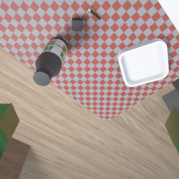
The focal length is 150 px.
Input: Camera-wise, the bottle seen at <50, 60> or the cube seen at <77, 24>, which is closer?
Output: the bottle
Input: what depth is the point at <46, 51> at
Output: 1.0 ft
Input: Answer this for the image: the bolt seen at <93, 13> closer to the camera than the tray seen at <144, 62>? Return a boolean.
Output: true
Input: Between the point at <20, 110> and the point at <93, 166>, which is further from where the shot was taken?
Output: the point at <93, 166>
